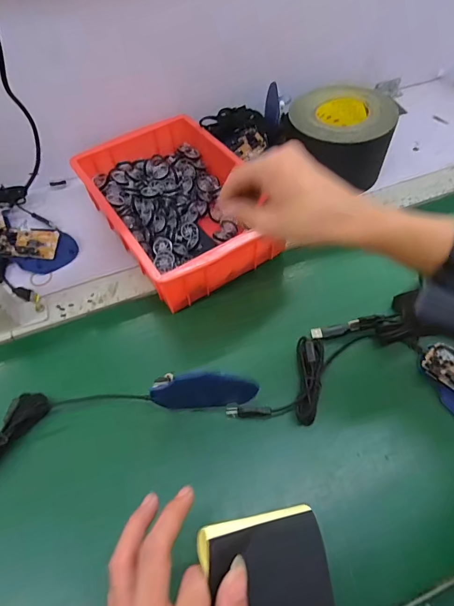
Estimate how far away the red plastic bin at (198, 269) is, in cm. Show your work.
Edges: (134, 130), (222, 286)
True size ≈ 26.1 cm
Size in the image = √((222 - 134)² + (286 - 130)²) = 179 px
Focal length ≈ 370 px
Depth = focal length · true size / size in the image = 370 · 26.1 / 179 = 53.9 cm
